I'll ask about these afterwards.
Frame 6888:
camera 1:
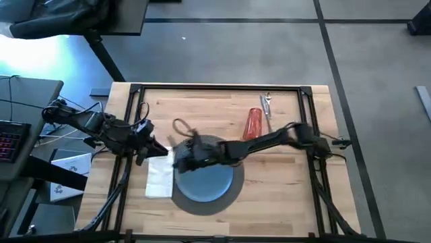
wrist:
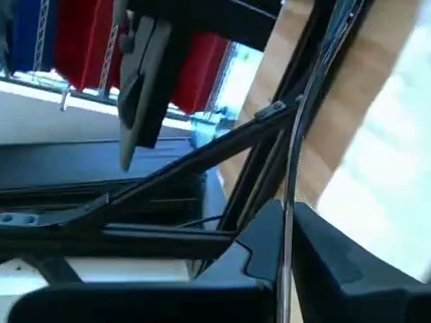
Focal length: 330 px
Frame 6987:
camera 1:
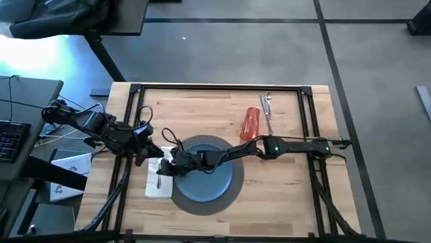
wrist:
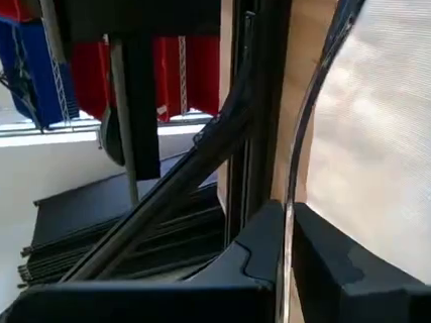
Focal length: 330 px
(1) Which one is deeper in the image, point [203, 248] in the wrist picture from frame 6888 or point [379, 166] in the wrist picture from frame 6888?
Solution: Of point [379, 166] in the wrist picture from frame 6888 and point [203, 248] in the wrist picture from frame 6888, the one with the larger depth is point [203, 248] in the wrist picture from frame 6888.
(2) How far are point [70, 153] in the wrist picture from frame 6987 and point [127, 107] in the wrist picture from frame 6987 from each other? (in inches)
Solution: Point [70, 153] in the wrist picture from frame 6987 and point [127, 107] in the wrist picture from frame 6987 are 106.3 inches apart.
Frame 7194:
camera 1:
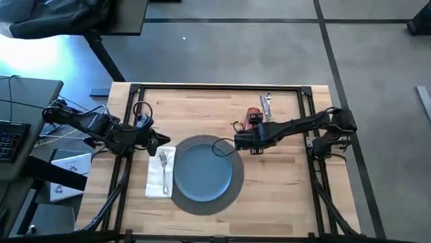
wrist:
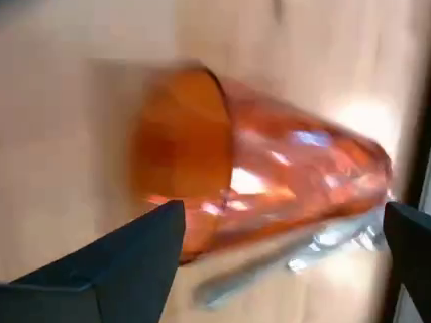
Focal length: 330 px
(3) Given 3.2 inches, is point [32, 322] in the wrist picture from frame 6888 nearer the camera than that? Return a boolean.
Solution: True
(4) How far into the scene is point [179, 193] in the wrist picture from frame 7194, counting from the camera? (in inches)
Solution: Along the camera's viewing axis, point [179, 193] in the wrist picture from frame 7194 is 7.3 inches out.
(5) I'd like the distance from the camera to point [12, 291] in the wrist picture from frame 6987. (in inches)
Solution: From the lens, point [12, 291] in the wrist picture from frame 6987 is about 100.9 inches away.
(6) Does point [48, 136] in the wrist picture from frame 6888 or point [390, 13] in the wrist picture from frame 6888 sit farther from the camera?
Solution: For point [48, 136] in the wrist picture from frame 6888 versus point [390, 13] in the wrist picture from frame 6888, the deeper object is point [48, 136] in the wrist picture from frame 6888.
